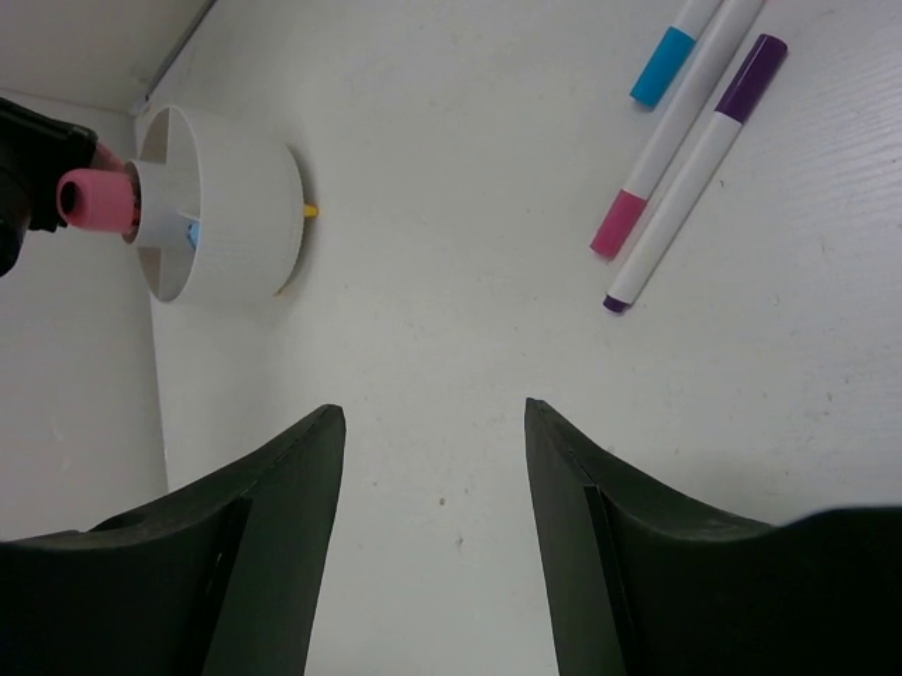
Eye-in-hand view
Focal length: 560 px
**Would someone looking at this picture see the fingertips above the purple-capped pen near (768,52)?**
No

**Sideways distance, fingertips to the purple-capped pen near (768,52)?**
Right: 12.6 cm

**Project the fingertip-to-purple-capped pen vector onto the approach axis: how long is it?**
~13.7 cm

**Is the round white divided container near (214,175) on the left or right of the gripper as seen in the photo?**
Left

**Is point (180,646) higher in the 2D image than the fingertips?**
No

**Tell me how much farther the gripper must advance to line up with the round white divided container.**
~26.3 cm

